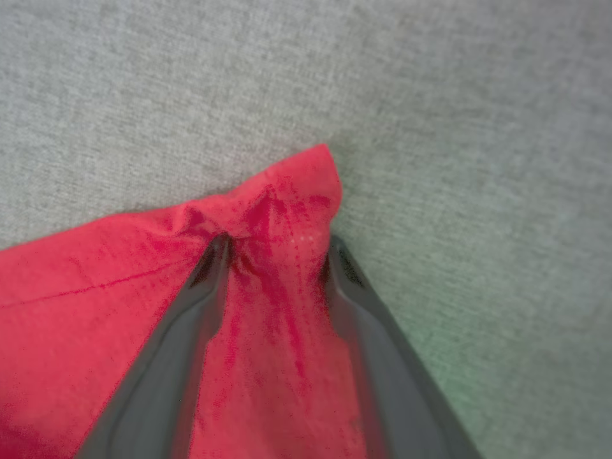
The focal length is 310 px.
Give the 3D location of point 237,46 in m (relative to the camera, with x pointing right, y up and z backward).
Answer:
(-0.018, 0.048, -0.079)

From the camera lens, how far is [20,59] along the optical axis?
0.253ft

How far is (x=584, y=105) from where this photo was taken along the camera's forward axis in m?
0.09

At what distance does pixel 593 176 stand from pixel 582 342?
0.05 m

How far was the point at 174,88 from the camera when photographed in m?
0.08

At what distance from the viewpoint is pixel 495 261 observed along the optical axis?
91mm

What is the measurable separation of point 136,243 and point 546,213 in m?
0.12

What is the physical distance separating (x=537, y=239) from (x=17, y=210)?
0.502ft

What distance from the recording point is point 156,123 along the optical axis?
8.1 centimetres

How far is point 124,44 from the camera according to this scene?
0.254 ft

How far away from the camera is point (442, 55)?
81mm

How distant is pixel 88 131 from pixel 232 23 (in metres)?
0.05

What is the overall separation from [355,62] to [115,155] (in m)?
0.07

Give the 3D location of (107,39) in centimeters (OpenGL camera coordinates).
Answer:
(-5.4, 5.2, -7.7)

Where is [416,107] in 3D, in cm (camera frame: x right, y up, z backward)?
(2.8, 3.2, -8.3)

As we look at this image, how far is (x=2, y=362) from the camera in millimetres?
96

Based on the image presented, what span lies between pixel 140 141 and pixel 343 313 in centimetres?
7.2

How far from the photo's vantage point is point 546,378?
9.9cm
